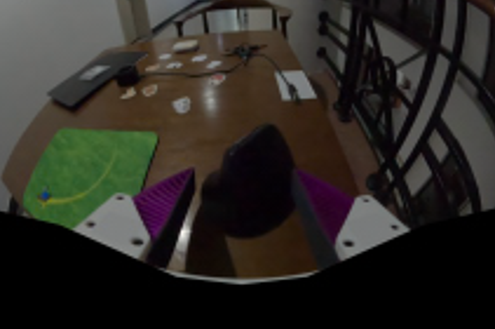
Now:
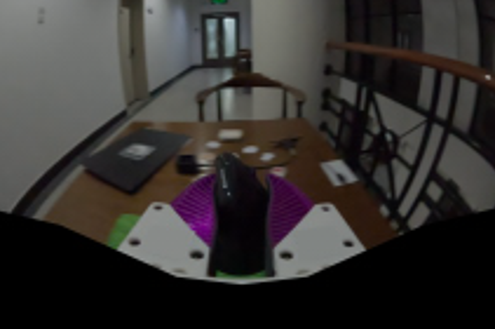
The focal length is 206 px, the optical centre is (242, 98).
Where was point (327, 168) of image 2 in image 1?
[280, 78]
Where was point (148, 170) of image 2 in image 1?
[94, 86]
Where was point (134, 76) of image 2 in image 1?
[134, 15]
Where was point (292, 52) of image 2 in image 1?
out of view
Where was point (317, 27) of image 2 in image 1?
out of view
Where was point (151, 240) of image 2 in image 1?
on the gripper
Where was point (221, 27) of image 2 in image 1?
out of view
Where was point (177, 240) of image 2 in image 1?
on the gripper
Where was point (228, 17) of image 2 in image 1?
out of view
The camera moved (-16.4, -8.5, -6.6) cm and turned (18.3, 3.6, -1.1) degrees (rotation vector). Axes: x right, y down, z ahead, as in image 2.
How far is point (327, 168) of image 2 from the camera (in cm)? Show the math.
Match in image 1: (280, 78)
Lens distortion: too large to triangulate
Estimated depth: about 46.3 cm
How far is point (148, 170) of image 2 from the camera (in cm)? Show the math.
Match in image 1: (94, 86)
Lens distortion: too large to triangulate
Estimated depth: about 44.1 cm
